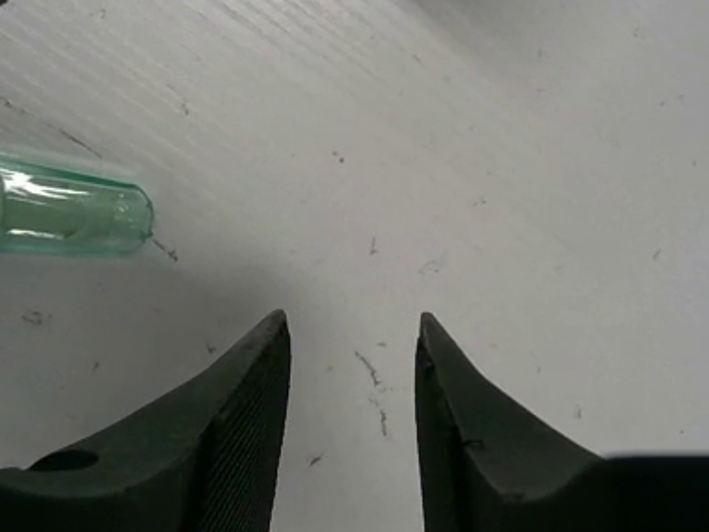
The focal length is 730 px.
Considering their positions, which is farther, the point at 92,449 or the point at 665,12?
the point at 665,12

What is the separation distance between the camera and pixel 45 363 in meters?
0.212

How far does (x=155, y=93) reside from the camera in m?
0.198

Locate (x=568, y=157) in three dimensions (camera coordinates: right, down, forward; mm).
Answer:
(71, -36, 239)

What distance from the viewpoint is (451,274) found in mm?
240

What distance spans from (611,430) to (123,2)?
0.743ft

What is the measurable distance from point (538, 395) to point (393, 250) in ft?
0.271

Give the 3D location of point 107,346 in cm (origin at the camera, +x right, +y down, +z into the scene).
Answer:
(-7.2, 2.4, 21.6)

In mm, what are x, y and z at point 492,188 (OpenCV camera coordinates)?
(45, -25, 235)

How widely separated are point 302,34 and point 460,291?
9.7 centimetres

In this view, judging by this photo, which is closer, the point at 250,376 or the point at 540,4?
the point at 250,376

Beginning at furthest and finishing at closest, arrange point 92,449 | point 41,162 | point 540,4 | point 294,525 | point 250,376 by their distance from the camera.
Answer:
point 294,525
point 540,4
point 41,162
point 250,376
point 92,449

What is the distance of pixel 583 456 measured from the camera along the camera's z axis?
0.264 ft

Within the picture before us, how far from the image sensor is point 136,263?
21.1 cm

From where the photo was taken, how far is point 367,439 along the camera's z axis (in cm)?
25.1

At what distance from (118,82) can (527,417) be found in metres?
0.149

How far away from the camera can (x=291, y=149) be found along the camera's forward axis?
213 millimetres

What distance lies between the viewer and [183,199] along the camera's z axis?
209mm

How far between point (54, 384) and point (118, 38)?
0.329ft

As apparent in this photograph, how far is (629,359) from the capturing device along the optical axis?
0.272 metres

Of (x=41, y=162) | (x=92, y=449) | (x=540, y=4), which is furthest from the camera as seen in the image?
(x=540, y=4)

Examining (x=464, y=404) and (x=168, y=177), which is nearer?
(x=464, y=404)

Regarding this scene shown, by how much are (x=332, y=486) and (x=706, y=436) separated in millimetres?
159
